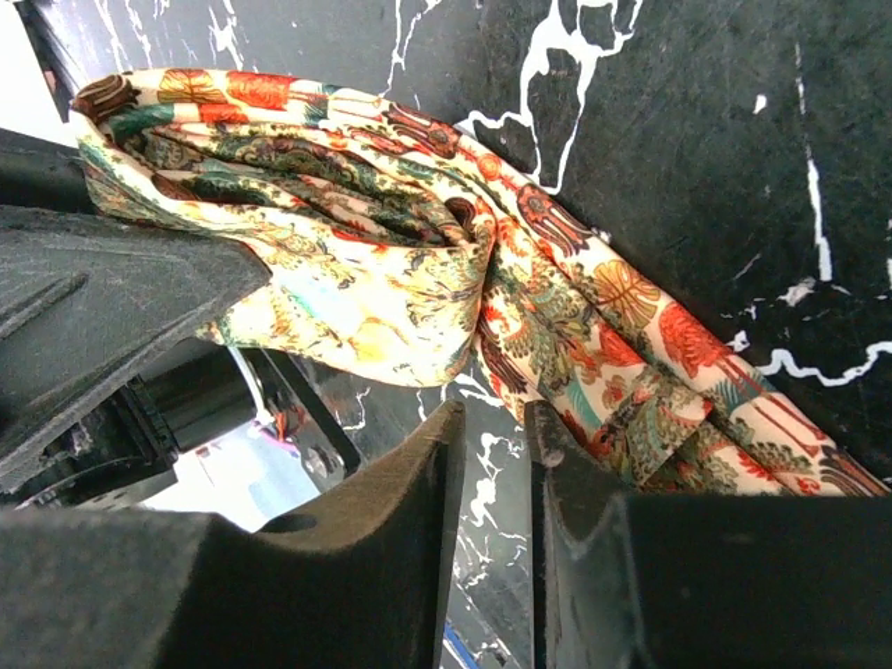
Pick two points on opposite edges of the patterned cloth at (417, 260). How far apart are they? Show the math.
Real size: about 13.5 cm
Edges: (79, 144), (766, 380)
Size in the image = sqrt((766 - 79)^2 + (380 - 144)^2) = 726 px
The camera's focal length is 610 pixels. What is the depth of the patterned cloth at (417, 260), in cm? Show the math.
Distance = focal length * real size / size in the image = 610 * 13.5 / 726 = 11.3 cm
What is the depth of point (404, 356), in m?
0.142
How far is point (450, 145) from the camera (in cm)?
12.8
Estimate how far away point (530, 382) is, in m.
0.139
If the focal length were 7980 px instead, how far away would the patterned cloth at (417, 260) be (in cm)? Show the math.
Distance = focal length * real size / size in the image = 7980 * 13.5 / 726 = 148.4 cm
